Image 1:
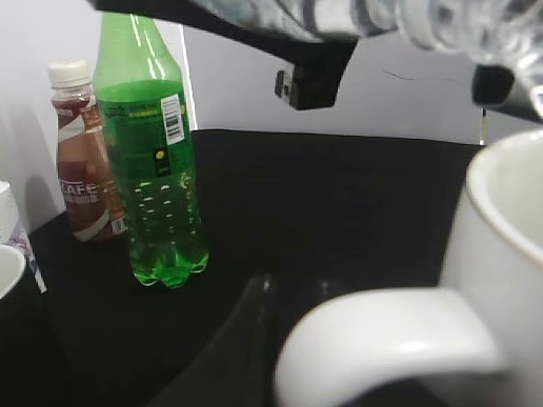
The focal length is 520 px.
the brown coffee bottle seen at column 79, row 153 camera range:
44.7 cm.
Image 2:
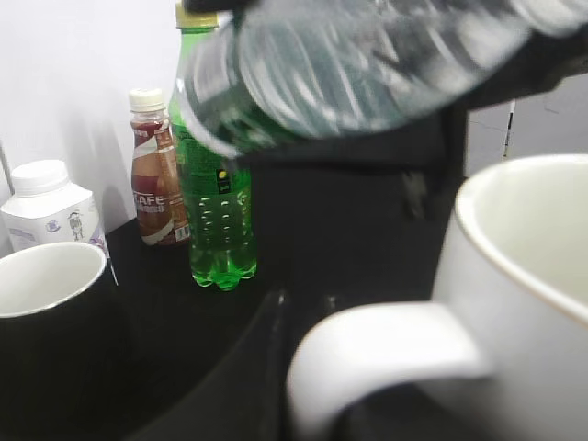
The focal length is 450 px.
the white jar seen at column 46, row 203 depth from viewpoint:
35.5 cm.
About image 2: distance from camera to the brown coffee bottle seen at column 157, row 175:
45.2 cm.
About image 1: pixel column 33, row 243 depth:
48.9 cm.
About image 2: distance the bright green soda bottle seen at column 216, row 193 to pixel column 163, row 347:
12.5 cm.
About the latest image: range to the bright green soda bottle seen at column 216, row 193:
37.2 cm.
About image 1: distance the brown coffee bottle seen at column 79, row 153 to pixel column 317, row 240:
21.9 cm.
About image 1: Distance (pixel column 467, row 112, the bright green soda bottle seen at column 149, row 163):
43.8 cm.
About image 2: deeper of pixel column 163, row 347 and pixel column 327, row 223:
Pixel column 327, row 223.
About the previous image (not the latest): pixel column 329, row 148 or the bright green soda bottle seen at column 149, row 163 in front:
The bright green soda bottle seen at column 149, row 163.
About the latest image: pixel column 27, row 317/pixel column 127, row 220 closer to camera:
Pixel column 27, row 317.
